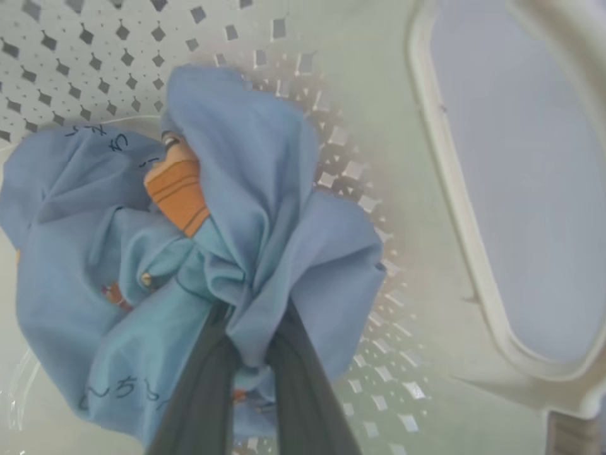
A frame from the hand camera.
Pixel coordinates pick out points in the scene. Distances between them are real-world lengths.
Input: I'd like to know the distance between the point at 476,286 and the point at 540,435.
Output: 4.6 cm
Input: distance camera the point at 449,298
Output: 10.1 cm
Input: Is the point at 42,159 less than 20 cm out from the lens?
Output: Yes
